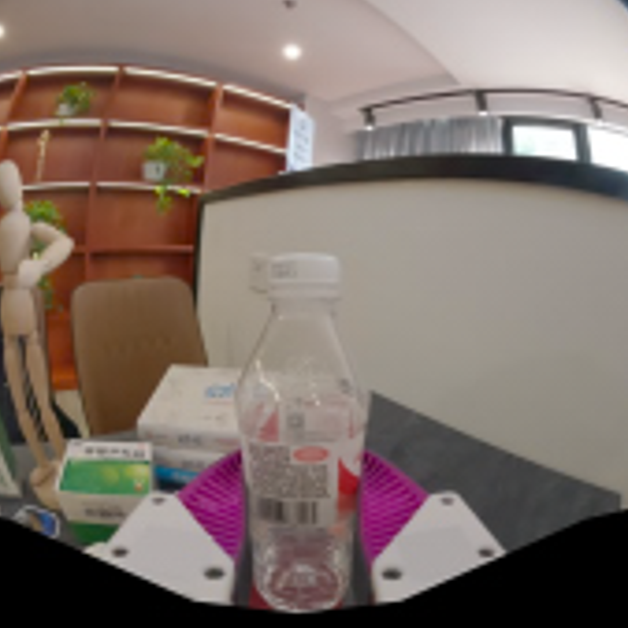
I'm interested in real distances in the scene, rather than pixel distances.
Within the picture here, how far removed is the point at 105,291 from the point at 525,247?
3.050 feet

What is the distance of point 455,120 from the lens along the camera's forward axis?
6.960 ft

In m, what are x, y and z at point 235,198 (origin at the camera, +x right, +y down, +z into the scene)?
(-0.239, -0.359, 0.947)

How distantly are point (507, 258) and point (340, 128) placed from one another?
2.852 m

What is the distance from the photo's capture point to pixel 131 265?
1981 mm

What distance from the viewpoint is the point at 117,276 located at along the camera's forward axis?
6.286 ft

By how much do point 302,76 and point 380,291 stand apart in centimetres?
240.6

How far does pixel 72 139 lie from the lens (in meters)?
1.462

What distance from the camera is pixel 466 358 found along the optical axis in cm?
45.1

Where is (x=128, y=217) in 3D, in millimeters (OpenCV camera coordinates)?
(-1260, -669, 1892)

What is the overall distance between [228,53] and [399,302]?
2.281 metres

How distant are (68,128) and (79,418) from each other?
73.00 inches

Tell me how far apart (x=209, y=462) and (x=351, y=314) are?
1.353 feet

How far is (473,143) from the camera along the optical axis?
6.766 feet

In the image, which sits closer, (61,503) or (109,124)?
(61,503)

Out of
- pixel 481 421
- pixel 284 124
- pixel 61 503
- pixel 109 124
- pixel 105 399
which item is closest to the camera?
pixel 61 503

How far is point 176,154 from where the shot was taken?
1805mm

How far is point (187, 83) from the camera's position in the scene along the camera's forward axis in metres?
1.818

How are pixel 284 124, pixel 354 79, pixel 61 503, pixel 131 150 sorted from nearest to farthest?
pixel 61 503 < pixel 131 150 < pixel 354 79 < pixel 284 124

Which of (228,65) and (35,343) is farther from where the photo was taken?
(228,65)

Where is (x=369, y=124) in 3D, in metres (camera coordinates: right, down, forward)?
(0.519, -1.702, 2.541)

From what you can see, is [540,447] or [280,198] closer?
[540,447]

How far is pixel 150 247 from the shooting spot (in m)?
1.974
